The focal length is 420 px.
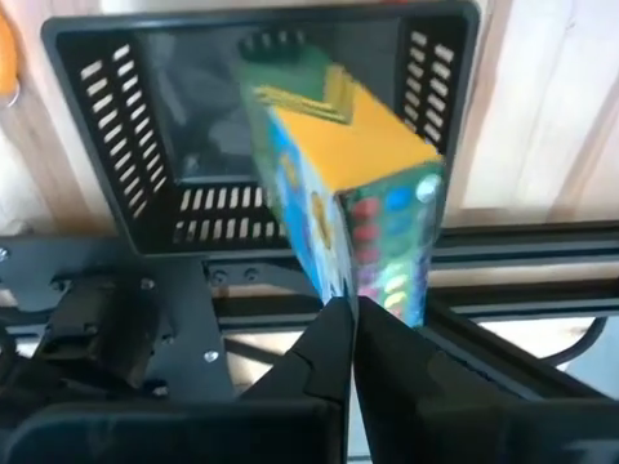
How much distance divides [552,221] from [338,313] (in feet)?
0.792

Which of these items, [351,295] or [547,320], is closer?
[351,295]

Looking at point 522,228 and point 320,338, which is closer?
point 320,338

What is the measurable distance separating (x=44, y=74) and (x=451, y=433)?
0.238m

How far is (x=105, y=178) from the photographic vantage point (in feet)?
0.593

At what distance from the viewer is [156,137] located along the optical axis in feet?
0.718

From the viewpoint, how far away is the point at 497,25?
199mm

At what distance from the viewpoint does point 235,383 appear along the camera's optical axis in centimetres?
36.2

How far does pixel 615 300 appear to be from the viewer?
0.294m

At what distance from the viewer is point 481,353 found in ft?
0.648

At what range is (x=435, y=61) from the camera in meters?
0.175

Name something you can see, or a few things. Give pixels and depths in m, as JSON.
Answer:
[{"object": "black slotted basket", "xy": [132, 193], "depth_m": 0.201}]

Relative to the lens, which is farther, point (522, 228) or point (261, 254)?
point (522, 228)

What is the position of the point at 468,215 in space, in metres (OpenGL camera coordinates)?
(0.103, 0.010, -0.269)

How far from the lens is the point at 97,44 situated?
162 millimetres

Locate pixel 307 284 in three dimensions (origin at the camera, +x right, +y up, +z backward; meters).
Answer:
(-0.001, -0.032, -0.251)

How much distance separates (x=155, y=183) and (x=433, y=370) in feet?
0.628

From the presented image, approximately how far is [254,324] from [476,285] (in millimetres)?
159
